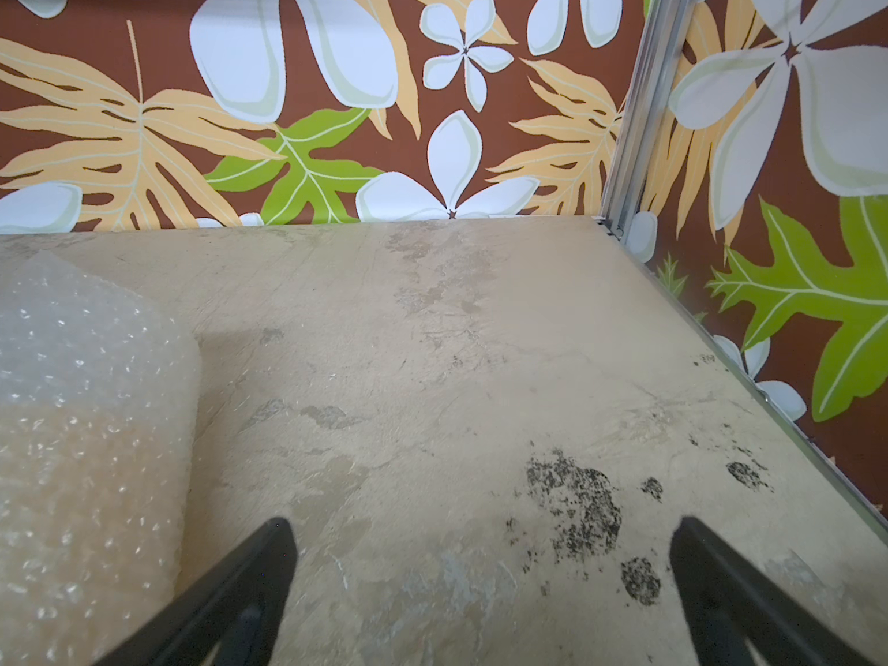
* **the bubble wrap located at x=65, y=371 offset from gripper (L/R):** Left 0.16 metres.
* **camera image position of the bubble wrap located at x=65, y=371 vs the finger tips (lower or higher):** Higher.
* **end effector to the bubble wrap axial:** 0.06 metres.
